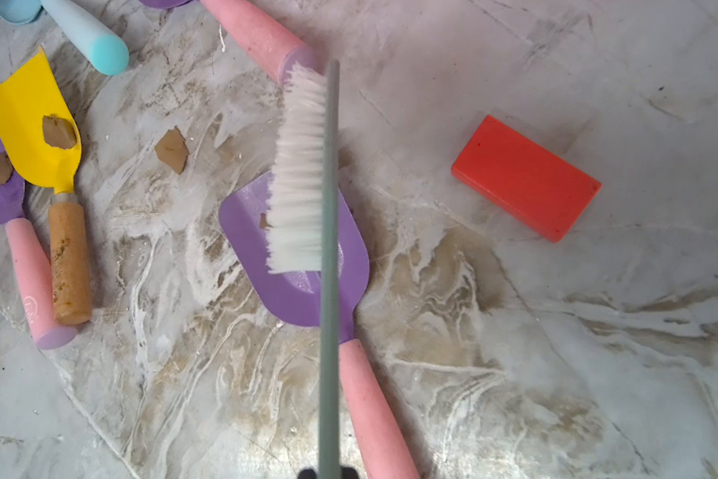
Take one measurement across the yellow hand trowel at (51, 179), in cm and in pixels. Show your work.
Real size ≈ 17.7 cm
Edges: (15, 71), (91, 296)
Size in the image = √((91 − 15)² + (296 − 71)²) = 237 px
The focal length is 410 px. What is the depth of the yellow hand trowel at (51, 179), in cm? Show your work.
Distance = focal length × real size ÷ size in the image = 410 × 17.7 ÷ 237 = 30.6 cm
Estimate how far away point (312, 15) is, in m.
0.25
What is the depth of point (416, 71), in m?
0.23
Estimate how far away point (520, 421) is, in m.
0.20
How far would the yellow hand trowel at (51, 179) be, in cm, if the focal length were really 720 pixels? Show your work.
Distance = focal length × real size ÷ size in the image = 720 × 17.7 ÷ 237 = 53.8 cm
